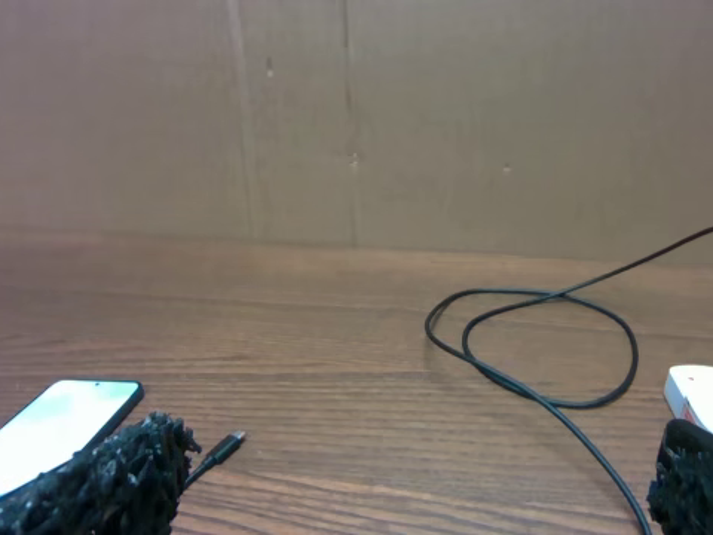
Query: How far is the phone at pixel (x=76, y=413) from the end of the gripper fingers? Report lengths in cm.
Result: 37.5 centimetres
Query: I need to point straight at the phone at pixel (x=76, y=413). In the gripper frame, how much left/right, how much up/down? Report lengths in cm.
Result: 26.1 centimetres left and 17.6 centimetres down
